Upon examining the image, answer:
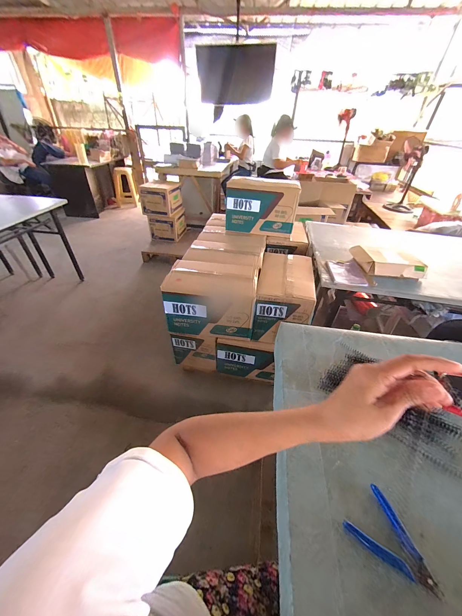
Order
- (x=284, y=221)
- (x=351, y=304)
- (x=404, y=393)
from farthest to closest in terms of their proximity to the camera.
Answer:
(x=351, y=304) → (x=284, y=221) → (x=404, y=393)

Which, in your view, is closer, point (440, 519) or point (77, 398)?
point (440, 519)

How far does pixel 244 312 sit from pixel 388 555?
852 millimetres

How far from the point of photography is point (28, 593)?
5.03 inches

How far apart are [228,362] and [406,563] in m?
1.048

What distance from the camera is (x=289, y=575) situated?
1.082ft

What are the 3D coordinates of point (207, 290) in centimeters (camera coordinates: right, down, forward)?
(-11.0, -8.5, 111.3)

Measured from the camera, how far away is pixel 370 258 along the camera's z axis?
120.0cm

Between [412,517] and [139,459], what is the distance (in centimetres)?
44.6

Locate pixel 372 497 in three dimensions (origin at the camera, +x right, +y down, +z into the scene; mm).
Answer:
(236, 314, 390)

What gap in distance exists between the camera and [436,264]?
146.8cm

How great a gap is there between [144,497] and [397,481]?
44.1 centimetres

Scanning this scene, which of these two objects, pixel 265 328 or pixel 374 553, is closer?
pixel 374 553

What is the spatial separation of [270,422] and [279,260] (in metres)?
1.159

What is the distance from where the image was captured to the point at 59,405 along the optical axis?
152.0cm

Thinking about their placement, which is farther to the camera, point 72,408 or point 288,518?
point 72,408

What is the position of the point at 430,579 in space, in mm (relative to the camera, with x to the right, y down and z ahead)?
(270, 369, 318)

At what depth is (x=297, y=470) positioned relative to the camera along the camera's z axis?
41.9 cm

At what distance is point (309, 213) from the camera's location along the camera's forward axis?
2.369 meters

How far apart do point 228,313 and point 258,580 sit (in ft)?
2.779

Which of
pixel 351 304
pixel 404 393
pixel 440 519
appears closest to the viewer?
pixel 404 393

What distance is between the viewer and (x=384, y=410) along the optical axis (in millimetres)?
219

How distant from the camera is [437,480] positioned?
41.5 cm
